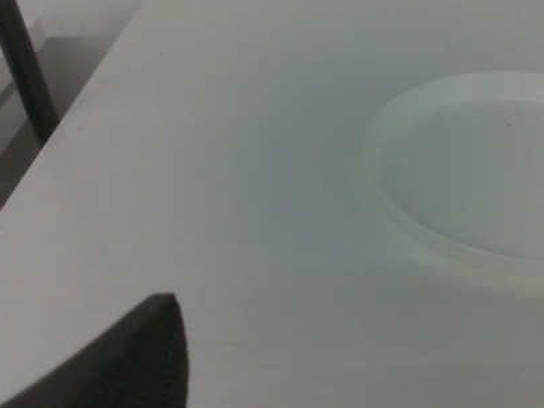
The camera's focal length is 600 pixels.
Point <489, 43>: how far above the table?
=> Its height is 0.0 cm.
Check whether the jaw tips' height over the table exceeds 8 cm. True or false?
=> True
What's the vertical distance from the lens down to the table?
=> It's 22.6 cm up.
